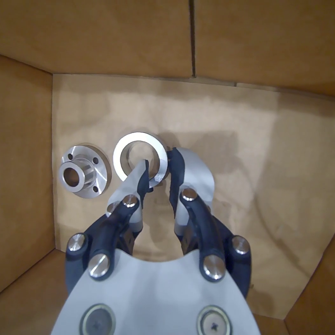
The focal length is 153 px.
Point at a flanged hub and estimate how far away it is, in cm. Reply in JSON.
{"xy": [85, 169], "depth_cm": 14.1}
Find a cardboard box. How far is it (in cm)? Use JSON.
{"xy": [250, 143], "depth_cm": 11.9}
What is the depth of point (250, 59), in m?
0.078
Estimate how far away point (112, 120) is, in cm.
14.3
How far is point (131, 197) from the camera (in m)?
0.087
